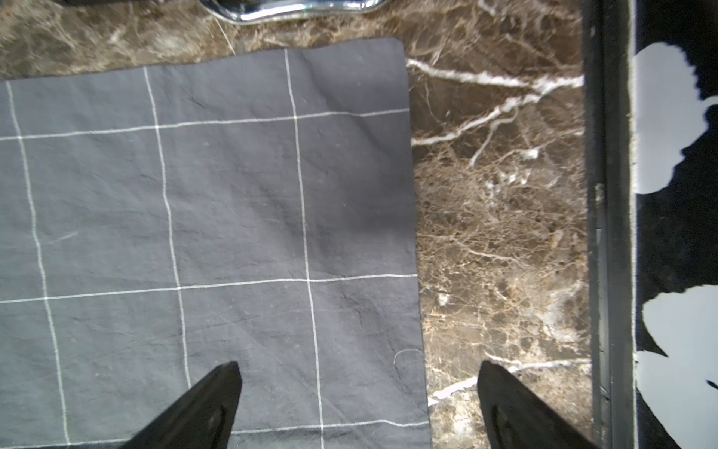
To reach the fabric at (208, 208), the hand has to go left.
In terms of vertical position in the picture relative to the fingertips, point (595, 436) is further down.
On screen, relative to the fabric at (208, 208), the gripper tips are lower.
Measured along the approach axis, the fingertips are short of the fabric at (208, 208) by 9.4 centimetres.
